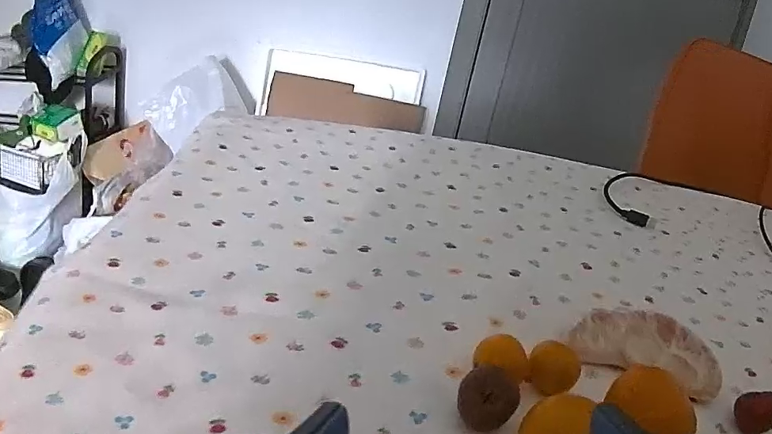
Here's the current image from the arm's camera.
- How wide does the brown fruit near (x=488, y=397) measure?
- 0.026 meters
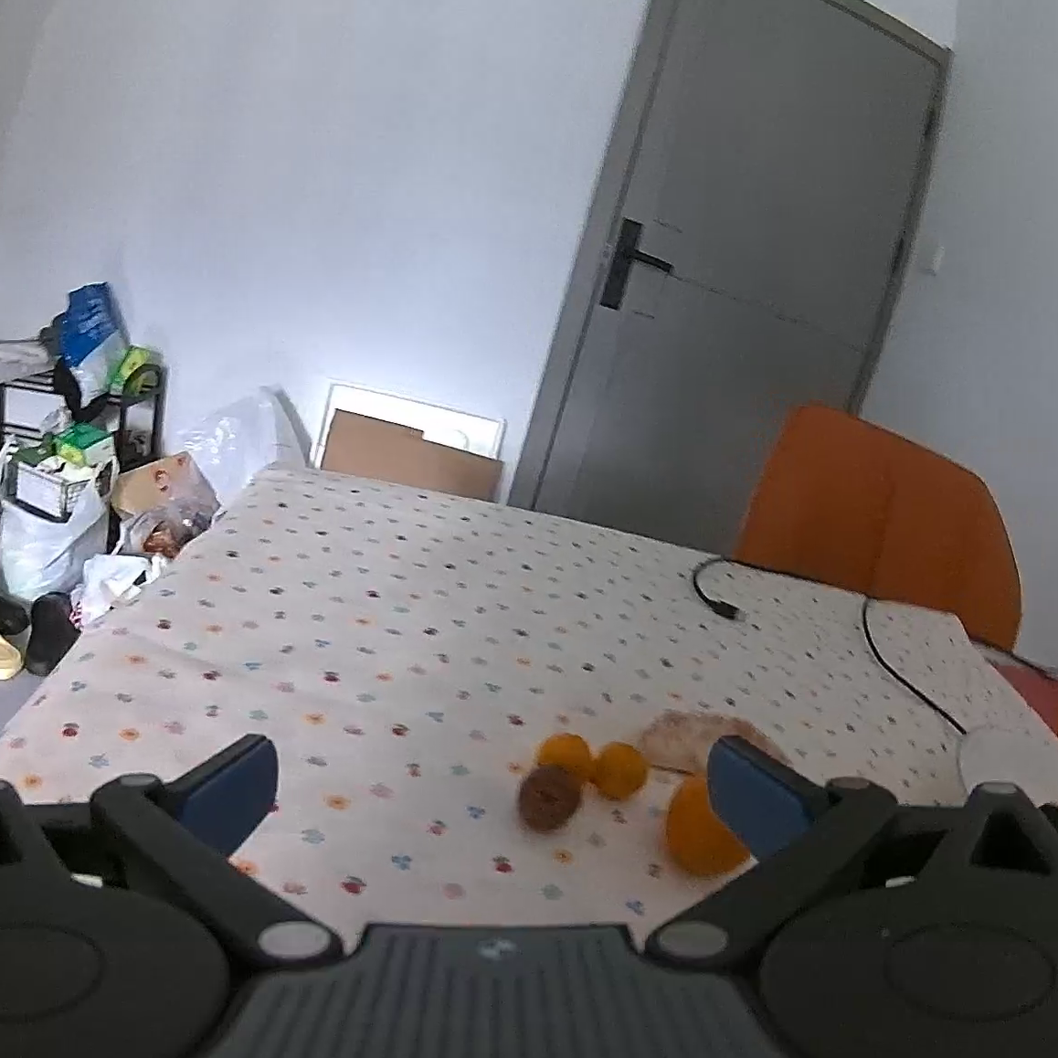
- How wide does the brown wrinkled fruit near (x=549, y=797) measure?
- 0.027 meters
